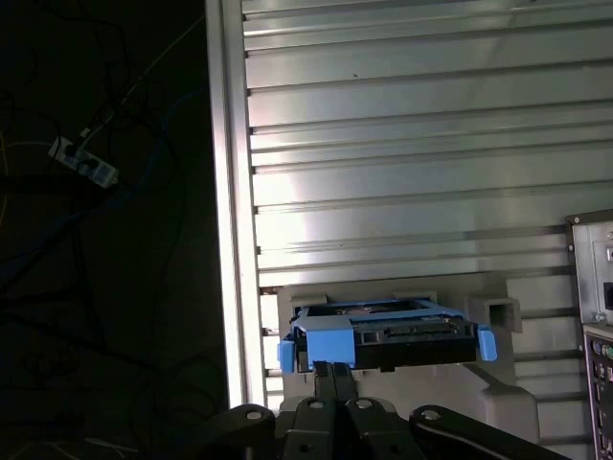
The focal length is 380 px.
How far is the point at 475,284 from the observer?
35.6cm

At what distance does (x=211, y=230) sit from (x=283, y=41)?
0.891m

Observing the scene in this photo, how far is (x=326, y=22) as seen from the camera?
378 millimetres

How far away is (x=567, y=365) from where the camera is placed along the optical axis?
35.5cm

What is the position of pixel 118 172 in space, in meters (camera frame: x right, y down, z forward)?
(-0.609, -0.204, 1.217)

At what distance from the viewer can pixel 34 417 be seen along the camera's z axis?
119.5 centimetres

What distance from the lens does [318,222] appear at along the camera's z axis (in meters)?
0.370

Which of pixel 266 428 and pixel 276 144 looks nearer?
pixel 266 428

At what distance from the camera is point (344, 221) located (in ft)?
1.210

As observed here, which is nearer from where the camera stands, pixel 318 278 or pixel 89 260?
pixel 318 278

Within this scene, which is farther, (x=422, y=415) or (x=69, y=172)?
(x=69, y=172)

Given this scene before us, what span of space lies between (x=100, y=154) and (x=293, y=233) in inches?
43.48

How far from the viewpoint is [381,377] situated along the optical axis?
351 millimetres

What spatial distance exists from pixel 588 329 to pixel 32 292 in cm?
142.9

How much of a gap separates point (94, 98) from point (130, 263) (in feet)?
1.817

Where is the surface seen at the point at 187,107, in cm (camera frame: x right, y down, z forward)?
(-38.8, -41.4, 122.5)

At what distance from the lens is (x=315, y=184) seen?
0.371m

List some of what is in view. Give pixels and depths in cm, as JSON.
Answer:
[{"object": "disk", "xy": [402, 335], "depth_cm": 21.1}, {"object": "light grey cradle", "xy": [500, 311], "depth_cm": 33.2}, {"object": "power strip", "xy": [86, 163], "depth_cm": 120.5}, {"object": "ribbed aluminium table", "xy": [402, 144], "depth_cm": 37.0}]
